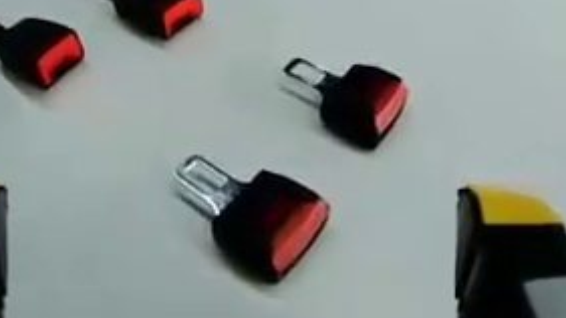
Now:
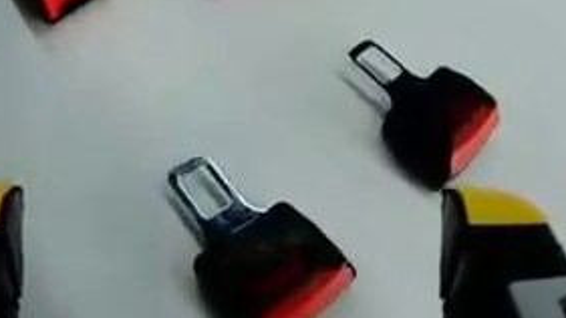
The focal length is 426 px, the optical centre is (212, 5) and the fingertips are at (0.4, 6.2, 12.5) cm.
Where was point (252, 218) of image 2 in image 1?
[244, 186]
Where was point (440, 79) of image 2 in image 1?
[354, 73]
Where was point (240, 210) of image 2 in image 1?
[234, 183]
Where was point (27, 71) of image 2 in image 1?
[32, 125]
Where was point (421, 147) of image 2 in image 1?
[351, 122]
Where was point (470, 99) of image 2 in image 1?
[380, 82]
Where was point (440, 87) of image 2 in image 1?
[355, 78]
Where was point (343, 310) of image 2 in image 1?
[328, 239]
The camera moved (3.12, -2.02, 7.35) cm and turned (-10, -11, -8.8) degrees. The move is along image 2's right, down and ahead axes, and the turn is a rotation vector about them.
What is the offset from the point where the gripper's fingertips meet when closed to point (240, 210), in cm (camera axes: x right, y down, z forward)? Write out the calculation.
Match in image 1: (234, 183)
Lens distortion: large, but it has little effect on this depth
Without the rotation = (234, 183) rotated by (10, 11, 8.8) degrees = (293, 111)
Disparity in y = 111 - 210 = -99 px
Pixels from centre = 111 - 5 = 106 px
Depth = (focal length * move down - pixels from centre * move ahead) / disparity = (426 * (-2.02) - 106 * 7.35) / (-99) = (-860.52 - 779.1) / (-99) = -1639.62 / (-99) = 16.6 cm
Right of the camera: about 1.2 cm
Down from the camera: about 8.7 cm
From the fingertips = (right, down, depth) - fingertips = (1.2, 8.7, 16.6) - (0.4, 6.2, 12.5) = (0.8, 2.5, 4.1) cm
Between the fingers? no
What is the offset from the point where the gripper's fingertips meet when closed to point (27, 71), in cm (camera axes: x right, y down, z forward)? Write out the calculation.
Match in image 1: (32, 125)
Lens distortion: large, but it has little effect on this depth
Without the rotation = (32, 125) rotated by (10, 11, 8.8) degrees = (116, 23)
Disparity in x = 116 - 27 = 89 px
Pixels from centre = 116 - 212 = -96 px
Depth = (focal length * move right - pixels from centre * move ahead) / disparity = (426 * 3.12 - (-96) * 7.35) / 89 = (1329.12 - (-705.6)) / 89 = 2034.72 / 89 = 22.9 cm
Right of the camera: about -10.8 cm
Down from the camera: about 3.8 cm
From the fingertips = (right, down, depth) - fingertips = (-10.8, 3.8, 22.9) - (0.4, 6.2, 12.5) = (-11.2, -2.4, 10.4) cm
Between the fingers? no
